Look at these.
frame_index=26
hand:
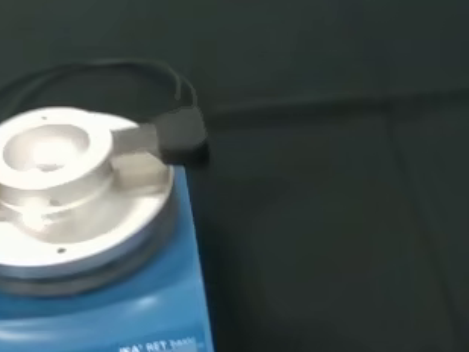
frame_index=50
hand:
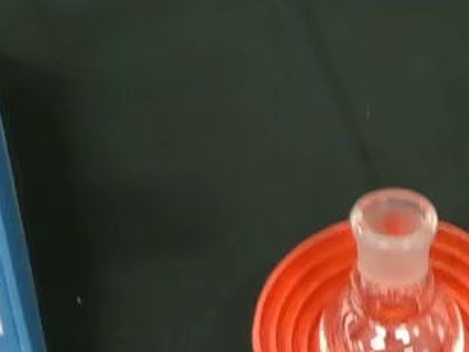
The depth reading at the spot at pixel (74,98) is 49.3 centimeters.
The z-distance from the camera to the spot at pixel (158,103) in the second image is 48.0 centimeters.
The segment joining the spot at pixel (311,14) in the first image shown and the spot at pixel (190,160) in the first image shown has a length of 37.3 centimeters.
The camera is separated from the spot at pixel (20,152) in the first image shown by 56.8 centimeters.
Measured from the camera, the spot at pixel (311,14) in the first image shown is 88.3 centimeters away.
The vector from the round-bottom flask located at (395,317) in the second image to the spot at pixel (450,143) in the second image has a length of 15.2 centimeters.
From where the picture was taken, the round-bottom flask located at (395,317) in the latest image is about 29.9 centimeters away.
